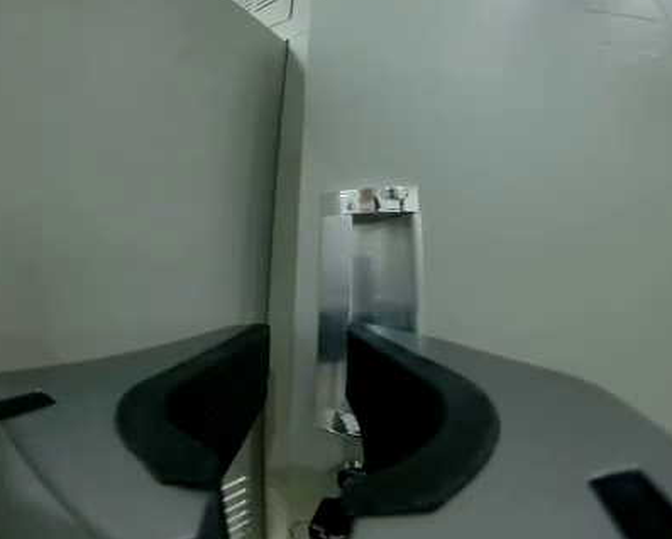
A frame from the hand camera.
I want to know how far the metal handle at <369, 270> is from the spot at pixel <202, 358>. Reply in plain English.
The actual distance between the metal handle at <369, 270> and the spot at pixel <202, 358> is close to 7.0 centimeters.

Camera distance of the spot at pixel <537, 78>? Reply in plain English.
The z-distance from the camera to the spot at pixel <537, 78> is 8.7 centimeters.

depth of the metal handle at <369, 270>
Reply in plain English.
Looking through the camera, the metal handle at <369, 270> is about 10.9 centimeters away.

